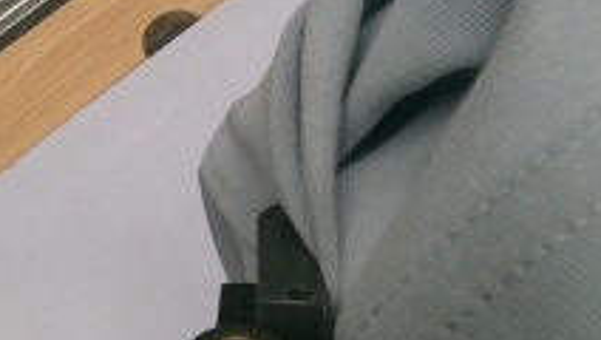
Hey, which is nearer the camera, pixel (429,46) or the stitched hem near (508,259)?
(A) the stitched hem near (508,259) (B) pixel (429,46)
(A) the stitched hem near (508,259)

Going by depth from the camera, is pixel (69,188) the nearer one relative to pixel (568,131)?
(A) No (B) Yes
(A) No

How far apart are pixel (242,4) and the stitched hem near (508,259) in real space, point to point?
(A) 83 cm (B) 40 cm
(B) 40 cm

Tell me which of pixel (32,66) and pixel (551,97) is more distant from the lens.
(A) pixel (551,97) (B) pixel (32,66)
(B) pixel (32,66)

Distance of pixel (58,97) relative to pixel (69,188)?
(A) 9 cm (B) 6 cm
(A) 9 cm

